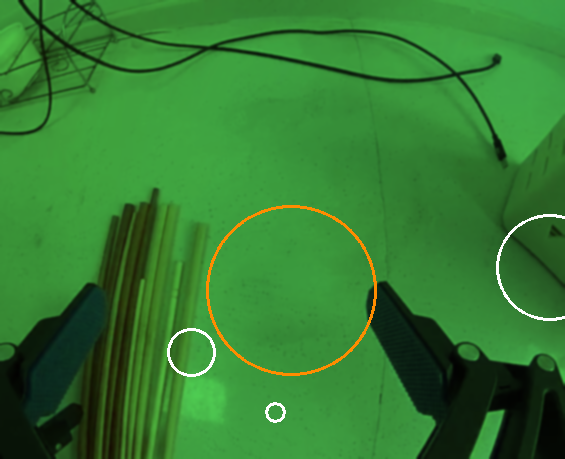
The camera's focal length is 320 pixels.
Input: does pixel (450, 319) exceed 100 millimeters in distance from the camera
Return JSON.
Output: {"answer": true}
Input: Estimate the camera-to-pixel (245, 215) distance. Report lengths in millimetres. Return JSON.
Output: {"answer_mm": 234}
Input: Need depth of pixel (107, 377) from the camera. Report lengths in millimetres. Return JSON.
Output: {"answer_mm": 193}
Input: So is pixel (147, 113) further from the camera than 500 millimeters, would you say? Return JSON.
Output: {"answer": false}
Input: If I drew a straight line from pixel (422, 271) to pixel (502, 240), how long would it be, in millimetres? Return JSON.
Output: {"answer_mm": 79}
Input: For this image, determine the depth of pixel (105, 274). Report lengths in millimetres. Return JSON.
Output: {"answer_mm": 220}
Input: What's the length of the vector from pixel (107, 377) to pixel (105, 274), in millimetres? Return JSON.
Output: {"answer_mm": 81}
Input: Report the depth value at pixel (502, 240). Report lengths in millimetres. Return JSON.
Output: {"answer_mm": 214}
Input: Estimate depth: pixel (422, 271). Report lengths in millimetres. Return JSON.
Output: {"answer_mm": 212}
